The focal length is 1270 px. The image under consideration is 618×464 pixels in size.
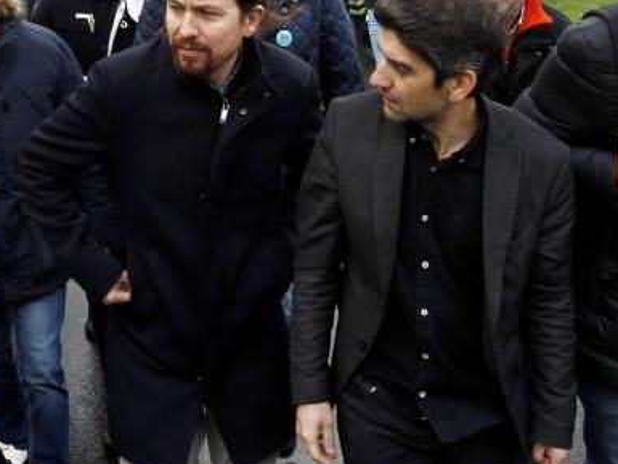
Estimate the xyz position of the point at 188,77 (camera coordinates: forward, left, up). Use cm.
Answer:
(335, 32, 40)

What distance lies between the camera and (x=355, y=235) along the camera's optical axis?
3093 mm

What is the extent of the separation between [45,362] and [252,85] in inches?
60.8

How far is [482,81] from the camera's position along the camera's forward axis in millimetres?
3142

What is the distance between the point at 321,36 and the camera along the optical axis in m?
4.79

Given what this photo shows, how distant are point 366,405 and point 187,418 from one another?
1.89 feet

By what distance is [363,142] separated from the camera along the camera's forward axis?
3.07 meters

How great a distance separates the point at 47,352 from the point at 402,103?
6.49ft

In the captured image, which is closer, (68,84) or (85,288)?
(85,288)

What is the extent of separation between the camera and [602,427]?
11.2 ft

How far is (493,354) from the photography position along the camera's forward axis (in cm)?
307

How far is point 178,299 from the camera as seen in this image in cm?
342

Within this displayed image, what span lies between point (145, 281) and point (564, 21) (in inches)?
85.8

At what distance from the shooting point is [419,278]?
3.08m

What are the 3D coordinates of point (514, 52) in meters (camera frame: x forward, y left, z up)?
(4.65, -0.73, 0.64)

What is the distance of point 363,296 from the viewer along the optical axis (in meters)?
3.12

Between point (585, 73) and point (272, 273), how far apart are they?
0.96 metres

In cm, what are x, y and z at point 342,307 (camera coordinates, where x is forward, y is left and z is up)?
(322, -8, -19)

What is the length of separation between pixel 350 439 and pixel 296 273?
437 mm
